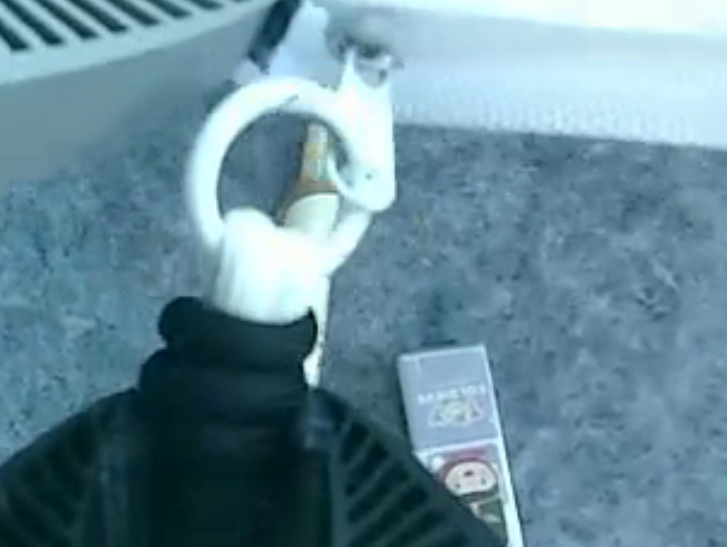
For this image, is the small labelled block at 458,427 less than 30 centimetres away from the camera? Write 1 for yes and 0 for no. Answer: 1
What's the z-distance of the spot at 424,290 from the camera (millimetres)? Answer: 218 millimetres
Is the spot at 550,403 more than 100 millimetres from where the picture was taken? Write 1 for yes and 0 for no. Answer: 1
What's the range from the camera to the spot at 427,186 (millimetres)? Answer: 219 millimetres
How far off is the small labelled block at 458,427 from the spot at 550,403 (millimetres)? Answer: 25 millimetres
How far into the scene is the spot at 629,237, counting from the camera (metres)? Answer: 0.221 metres
